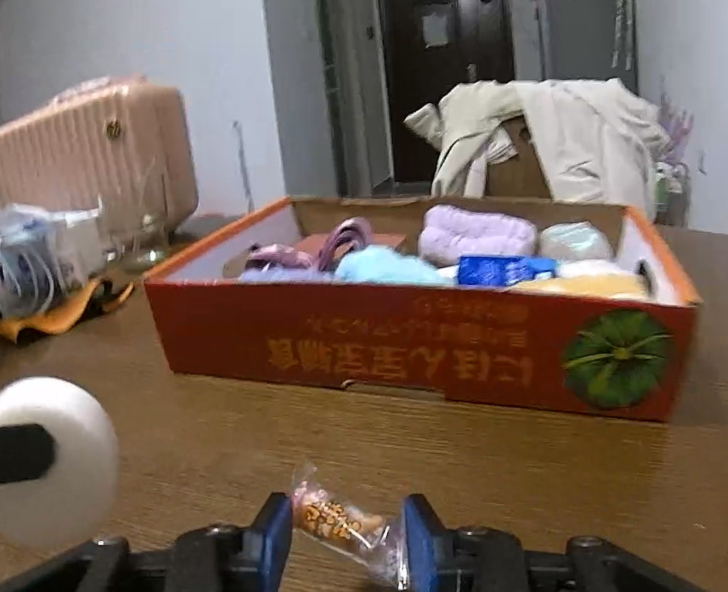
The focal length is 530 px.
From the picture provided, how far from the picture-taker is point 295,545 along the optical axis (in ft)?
0.65

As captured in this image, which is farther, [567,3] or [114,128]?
[567,3]

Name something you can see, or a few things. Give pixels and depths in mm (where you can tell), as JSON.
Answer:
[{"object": "orange cardboard box", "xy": [417, 354], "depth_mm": 280}, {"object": "clear snack packet", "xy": [346, 525]}]

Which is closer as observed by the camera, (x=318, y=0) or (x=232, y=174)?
(x=232, y=174)

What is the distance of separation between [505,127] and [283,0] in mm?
2277

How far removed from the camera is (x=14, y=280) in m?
0.56

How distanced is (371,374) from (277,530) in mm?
190

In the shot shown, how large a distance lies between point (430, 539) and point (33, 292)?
63.5 centimetres

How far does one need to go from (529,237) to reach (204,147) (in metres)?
2.88

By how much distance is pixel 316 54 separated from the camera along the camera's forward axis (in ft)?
10.79

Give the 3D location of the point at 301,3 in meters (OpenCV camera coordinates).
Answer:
(-0.378, -1.895, 2.993)

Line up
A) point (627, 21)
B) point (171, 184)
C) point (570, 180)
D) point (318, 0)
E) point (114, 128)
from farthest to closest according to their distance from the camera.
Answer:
point (318, 0), point (627, 21), point (570, 180), point (171, 184), point (114, 128)

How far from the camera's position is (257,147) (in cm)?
288.5

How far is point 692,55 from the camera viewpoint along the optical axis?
156.3cm

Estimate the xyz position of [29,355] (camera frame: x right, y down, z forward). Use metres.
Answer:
(-0.305, 0.043, 0.410)

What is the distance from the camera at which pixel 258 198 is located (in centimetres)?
300.9

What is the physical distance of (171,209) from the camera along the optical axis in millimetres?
702

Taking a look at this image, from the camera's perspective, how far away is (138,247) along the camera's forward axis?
24.48 inches
